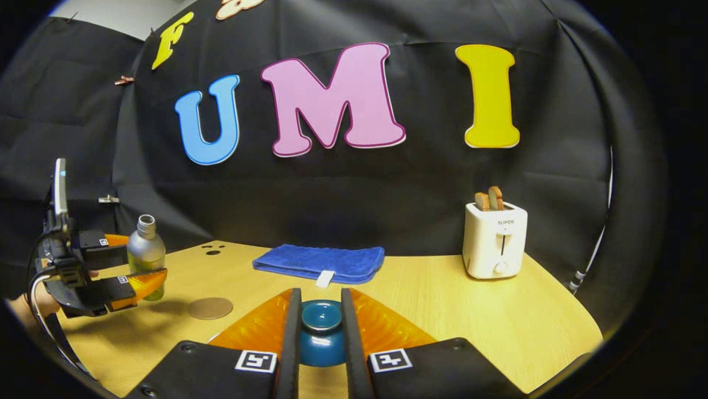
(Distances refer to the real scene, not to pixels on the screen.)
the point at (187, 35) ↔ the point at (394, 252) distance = 1.426 meters
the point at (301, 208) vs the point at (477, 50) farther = the point at (301, 208)
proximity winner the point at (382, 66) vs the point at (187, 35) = the point at (382, 66)
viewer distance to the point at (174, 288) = 0.434 meters
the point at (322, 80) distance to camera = 0.587 meters
